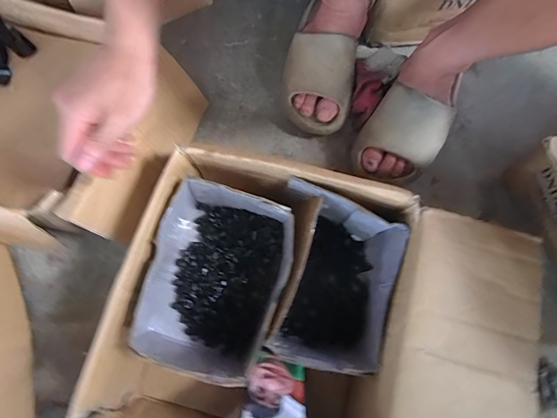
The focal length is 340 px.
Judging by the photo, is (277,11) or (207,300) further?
(277,11)

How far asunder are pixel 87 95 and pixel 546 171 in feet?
1.829

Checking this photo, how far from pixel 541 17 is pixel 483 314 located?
0.281 metres

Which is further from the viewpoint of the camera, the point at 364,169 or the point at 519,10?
the point at 364,169

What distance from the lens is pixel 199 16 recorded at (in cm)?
58.9

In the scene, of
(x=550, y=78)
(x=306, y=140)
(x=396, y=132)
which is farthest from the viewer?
(x=550, y=78)

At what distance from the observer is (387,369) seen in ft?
1.145

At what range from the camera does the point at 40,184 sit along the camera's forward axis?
41.9 cm

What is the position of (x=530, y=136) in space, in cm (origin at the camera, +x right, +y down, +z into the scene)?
(40.9, -11.8, 58.3)

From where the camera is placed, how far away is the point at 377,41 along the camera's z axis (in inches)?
22.94

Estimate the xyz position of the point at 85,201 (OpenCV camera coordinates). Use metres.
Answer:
(-0.221, -0.009, 0.368)

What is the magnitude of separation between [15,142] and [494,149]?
73.2 centimetres

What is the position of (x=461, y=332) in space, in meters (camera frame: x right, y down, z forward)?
(0.186, 0.126, 0.359)

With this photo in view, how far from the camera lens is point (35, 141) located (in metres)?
0.455

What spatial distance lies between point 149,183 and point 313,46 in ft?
1.010

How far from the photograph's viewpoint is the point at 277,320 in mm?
373

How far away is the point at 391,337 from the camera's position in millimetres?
358

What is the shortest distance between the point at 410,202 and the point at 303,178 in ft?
0.392

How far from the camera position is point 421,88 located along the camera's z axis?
0.471 metres

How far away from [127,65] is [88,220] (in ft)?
0.604

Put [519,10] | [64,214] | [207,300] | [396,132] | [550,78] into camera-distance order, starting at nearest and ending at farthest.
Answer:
[519,10], [64,214], [207,300], [396,132], [550,78]

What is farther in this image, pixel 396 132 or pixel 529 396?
pixel 396 132

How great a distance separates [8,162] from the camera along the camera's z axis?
17.27 inches
